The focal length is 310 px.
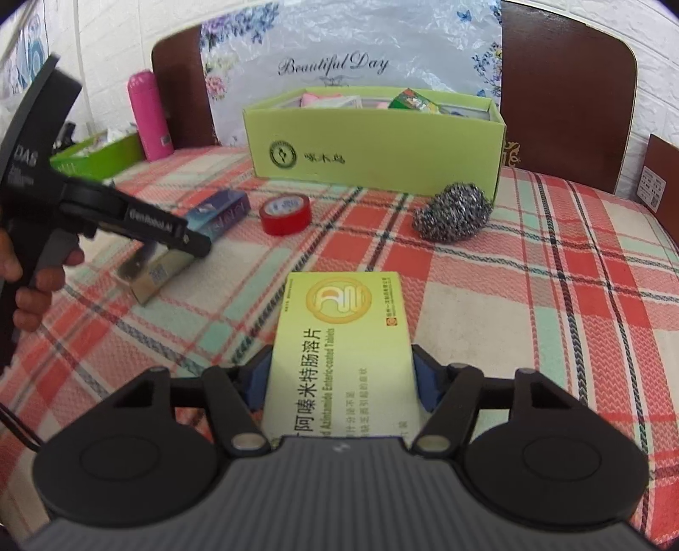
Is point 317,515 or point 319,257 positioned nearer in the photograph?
point 317,515

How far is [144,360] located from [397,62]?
0.445 meters

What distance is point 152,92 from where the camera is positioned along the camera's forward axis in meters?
0.463

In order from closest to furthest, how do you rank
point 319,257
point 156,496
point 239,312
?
point 156,496 < point 239,312 < point 319,257

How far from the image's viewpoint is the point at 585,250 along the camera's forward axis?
23.2 cm

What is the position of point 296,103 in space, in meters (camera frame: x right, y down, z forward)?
(-0.063, -0.250, 0.411)

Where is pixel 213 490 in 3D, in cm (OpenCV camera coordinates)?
(-2.2, 3.7, 4.1)

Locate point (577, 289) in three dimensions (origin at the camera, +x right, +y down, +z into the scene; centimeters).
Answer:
(19.0, 1.2, 20.0)

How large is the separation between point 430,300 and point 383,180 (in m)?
0.160

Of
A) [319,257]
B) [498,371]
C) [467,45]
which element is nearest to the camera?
[498,371]

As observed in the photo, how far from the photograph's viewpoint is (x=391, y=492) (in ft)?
0.142

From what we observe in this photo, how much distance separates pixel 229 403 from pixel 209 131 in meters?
0.603

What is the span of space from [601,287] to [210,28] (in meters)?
0.658

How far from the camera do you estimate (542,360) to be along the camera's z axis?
15.9cm

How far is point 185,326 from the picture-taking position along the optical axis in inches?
7.64

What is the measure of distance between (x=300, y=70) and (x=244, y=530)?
0.514m

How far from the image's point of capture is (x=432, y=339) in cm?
17.9

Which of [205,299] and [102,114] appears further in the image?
[102,114]

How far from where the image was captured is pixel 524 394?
71mm

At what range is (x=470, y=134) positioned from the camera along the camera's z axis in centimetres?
24.7

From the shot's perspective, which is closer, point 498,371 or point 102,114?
point 498,371

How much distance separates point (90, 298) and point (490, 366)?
321 millimetres

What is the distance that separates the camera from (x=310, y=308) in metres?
0.150
